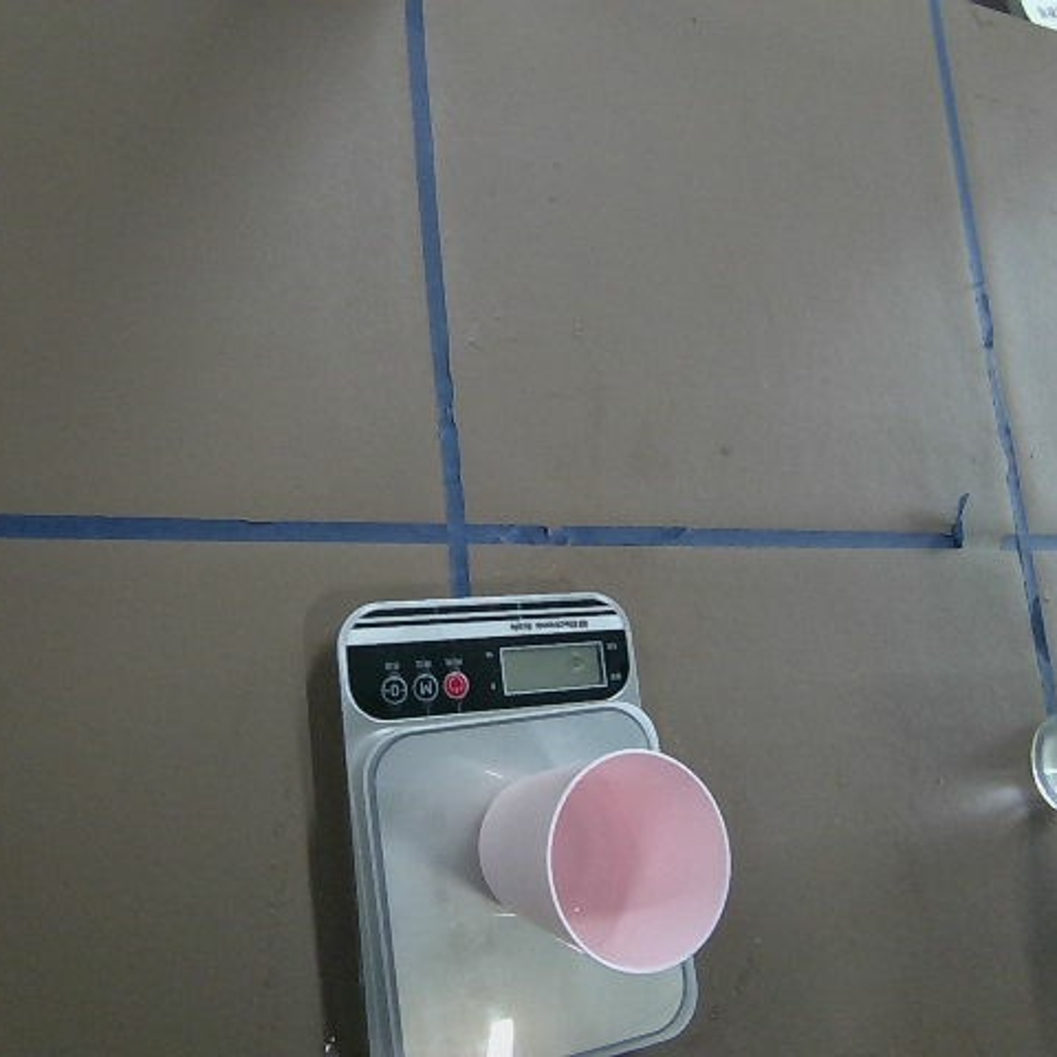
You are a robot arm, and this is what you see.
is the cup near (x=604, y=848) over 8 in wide No.
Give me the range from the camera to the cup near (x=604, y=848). 16.9 in.
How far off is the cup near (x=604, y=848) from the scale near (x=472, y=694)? 3.4 in.
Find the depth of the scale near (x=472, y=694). 18.2 in.
